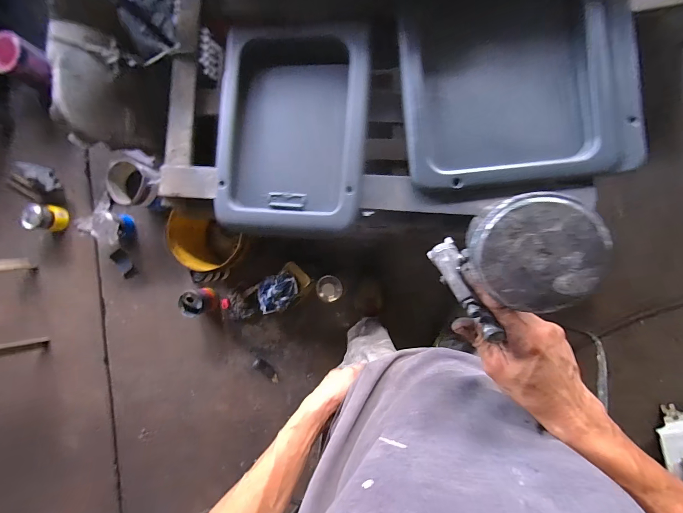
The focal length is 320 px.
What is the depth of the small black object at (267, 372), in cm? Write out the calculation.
Opposite edges: (253, 361), (279, 379)
True span ≈ 13.0 cm
Apparent span = √((279 - 253)² + (379 - 361)²) = 32 px
Depth = focal length · true span / apparent span = 320 · 13.0 / 32 = 130.0 cm
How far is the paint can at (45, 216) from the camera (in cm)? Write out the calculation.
Opposite edges: (21, 215), (70, 221)
True span ≈ 22.3 cm
Apparent span = √((70 - 21)² + (221 - 215)²) = 49 px
Depth = focal length · true span / apparent span = 320 · 22.3 / 49 = 145.6 cm
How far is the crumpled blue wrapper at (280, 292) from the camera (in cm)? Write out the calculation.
Opposite edges: (278, 273), (278, 312)
True span ≈ 13.3 cm
Apparent span = 312 - 273 = 39 px
Depth = focal length · true span / apparent span = 320 · 13.3 / 39 = 109.1 cm
